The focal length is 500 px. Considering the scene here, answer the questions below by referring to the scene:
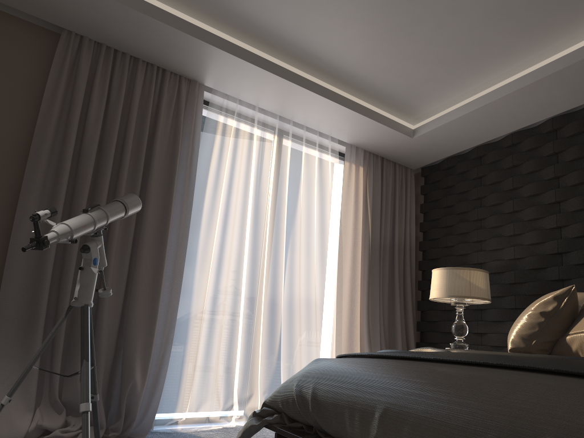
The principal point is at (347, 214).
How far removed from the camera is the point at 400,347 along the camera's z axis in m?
4.65

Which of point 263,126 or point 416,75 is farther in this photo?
point 263,126

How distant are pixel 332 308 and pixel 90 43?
2.75m

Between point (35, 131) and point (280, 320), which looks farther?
point (280, 320)

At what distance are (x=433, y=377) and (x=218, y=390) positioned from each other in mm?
2450

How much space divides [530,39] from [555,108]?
73 cm

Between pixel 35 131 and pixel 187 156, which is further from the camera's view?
pixel 187 156

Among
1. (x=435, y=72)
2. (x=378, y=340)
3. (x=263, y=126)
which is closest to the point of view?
(x=435, y=72)

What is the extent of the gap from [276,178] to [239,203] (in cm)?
46

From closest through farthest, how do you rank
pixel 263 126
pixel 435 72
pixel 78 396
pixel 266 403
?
1. pixel 266 403
2. pixel 78 396
3. pixel 435 72
4. pixel 263 126

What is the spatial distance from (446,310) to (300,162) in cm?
192

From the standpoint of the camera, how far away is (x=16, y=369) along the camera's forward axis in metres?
2.76

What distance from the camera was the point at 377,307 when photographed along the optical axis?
15.3 ft

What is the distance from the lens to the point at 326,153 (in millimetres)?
4639

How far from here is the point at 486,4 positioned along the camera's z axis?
3037 millimetres

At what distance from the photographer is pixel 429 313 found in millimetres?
4785

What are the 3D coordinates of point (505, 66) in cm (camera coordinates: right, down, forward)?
(116, -108, 368)

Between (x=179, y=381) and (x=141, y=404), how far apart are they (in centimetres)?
31

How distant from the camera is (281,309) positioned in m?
4.03

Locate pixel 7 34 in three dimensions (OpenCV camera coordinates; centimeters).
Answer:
(-211, -112, 312)

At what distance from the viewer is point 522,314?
2.64m

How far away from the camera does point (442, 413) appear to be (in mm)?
1481

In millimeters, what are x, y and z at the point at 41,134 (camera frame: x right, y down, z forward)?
(-1873, -486, 3079)
